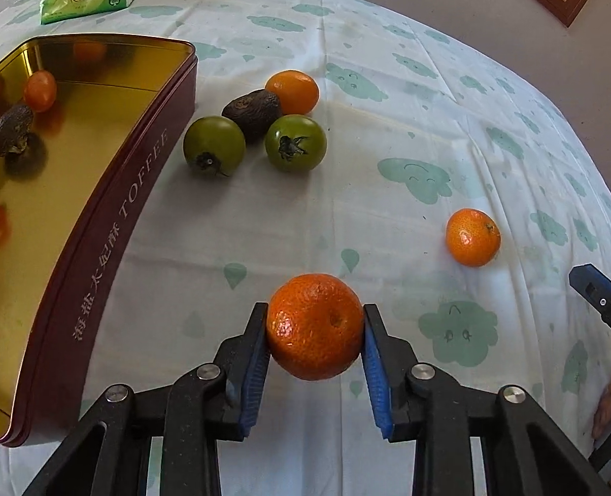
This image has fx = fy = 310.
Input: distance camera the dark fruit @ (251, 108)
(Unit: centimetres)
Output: Looks like 17.9 centimetres.
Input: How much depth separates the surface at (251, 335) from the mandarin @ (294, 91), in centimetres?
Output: by 10.5 centimetres
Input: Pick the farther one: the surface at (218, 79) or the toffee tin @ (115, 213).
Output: The surface at (218, 79) is further away.
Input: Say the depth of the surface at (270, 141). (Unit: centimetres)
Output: Looks like 17.5 centimetres.
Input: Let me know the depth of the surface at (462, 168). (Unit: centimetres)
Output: Approximately 25.4 centimetres.
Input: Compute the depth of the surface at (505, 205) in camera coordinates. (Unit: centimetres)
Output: Approximately 25.1 centimetres.
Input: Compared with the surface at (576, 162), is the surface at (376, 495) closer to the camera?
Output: yes
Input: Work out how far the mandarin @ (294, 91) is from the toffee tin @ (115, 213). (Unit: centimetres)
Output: 14.7 centimetres or so.
